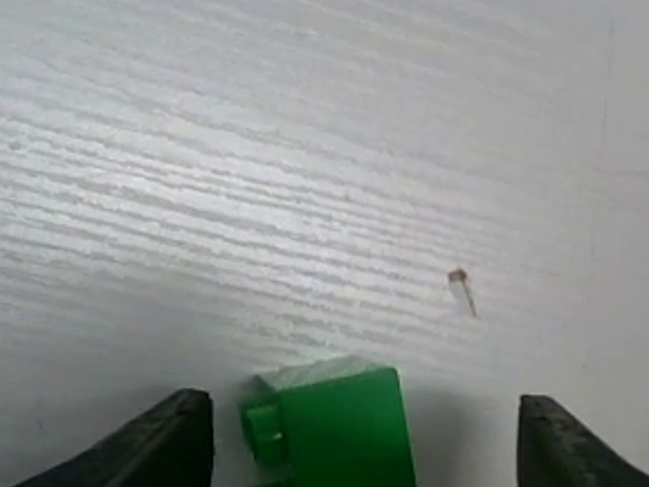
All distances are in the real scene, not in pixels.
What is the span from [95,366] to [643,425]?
110 mm

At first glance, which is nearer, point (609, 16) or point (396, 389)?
point (396, 389)

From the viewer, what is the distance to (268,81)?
0.553 feet

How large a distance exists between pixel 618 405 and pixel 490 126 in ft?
0.21

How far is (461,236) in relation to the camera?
17.3 cm

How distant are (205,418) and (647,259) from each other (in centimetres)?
9.8

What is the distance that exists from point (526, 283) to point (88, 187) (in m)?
0.09

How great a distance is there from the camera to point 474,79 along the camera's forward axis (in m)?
0.18

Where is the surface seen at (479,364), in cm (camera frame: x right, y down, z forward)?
(3.1, 2.4, 17.2)

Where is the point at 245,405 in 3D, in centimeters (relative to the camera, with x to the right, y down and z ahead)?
(-1.3, 2.8, 15.1)

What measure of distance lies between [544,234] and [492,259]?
1.2 cm

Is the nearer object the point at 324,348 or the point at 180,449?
the point at 180,449

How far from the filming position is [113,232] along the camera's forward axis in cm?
16.2

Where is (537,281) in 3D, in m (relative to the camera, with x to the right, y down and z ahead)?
(0.043, 0.008, 0.175)

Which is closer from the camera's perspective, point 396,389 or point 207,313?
point 396,389

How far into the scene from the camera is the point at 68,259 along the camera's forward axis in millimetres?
160

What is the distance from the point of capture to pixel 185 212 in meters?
0.16

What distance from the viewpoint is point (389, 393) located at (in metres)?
0.14

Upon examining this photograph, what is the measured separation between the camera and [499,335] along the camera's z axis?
0.568ft

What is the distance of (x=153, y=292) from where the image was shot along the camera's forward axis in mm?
162

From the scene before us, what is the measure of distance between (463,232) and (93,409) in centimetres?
7.7
